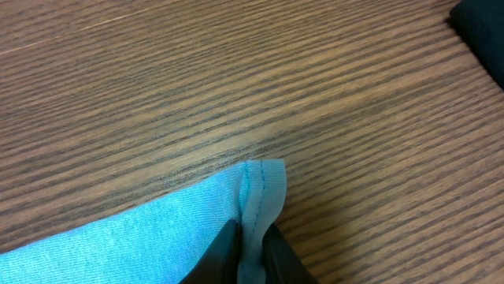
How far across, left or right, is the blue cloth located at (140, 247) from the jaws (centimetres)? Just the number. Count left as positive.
+4.1
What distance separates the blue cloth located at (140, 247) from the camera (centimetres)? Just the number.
9.5
